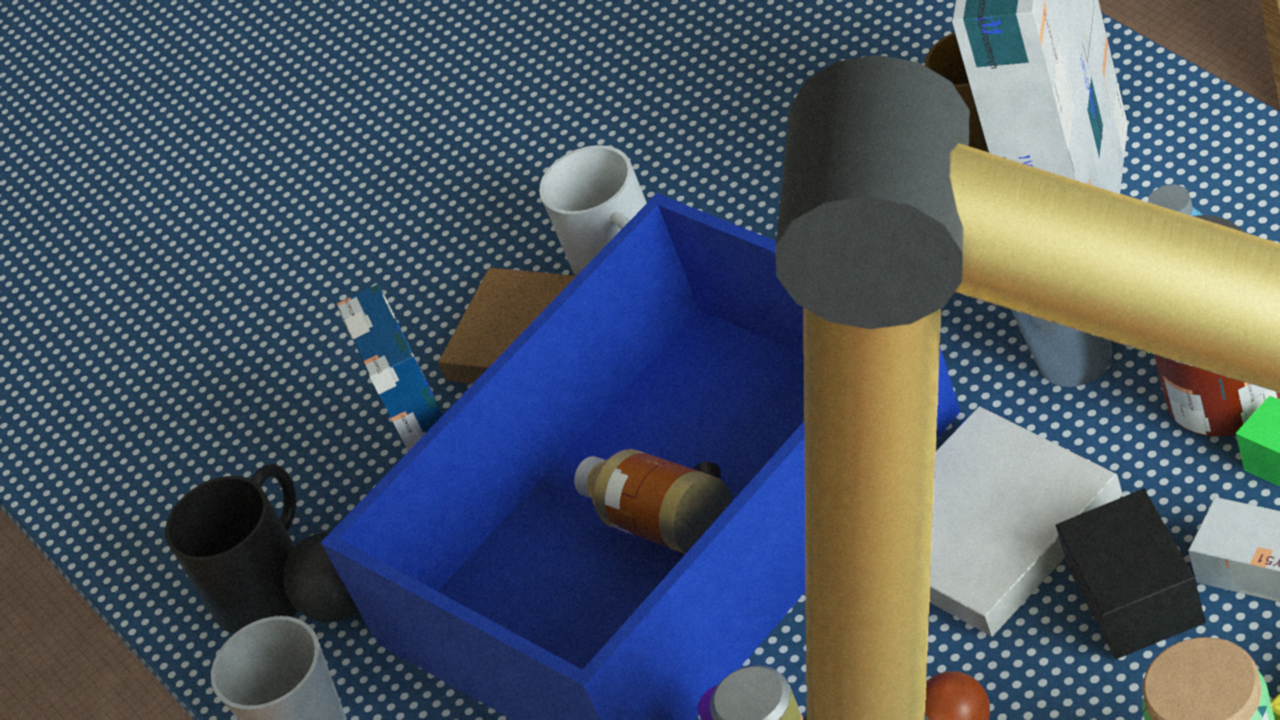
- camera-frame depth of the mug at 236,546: 2.25 m.
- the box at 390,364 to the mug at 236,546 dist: 0.18 m.
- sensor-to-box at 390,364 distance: 2.23 m.
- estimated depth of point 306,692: 2.15 m.
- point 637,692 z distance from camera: 2.08 m.
